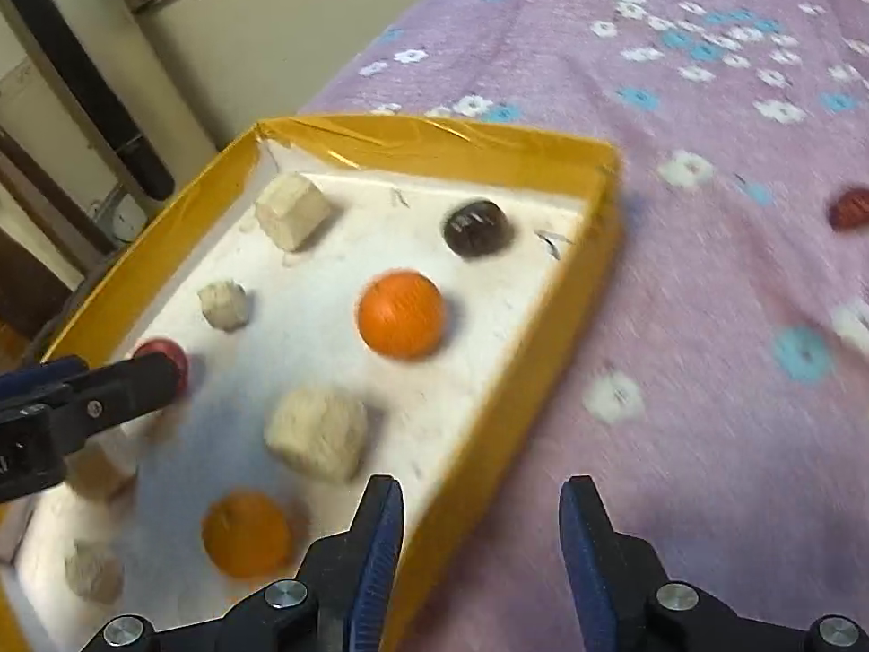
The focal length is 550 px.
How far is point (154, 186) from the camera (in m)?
1.564
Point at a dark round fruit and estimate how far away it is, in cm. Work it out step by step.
Pixel: (476, 229)
Edges: (448, 246), (505, 215)
Apparent size = sqrt((505 - 448)^2 + (246 - 215)^2) = 65 px
Real size: about 2.8 cm
Depth = focal length * real size / apparent size = 550 * 2.8 / 65 = 23.7 cm
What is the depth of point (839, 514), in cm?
13.7
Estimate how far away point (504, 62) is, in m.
0.356
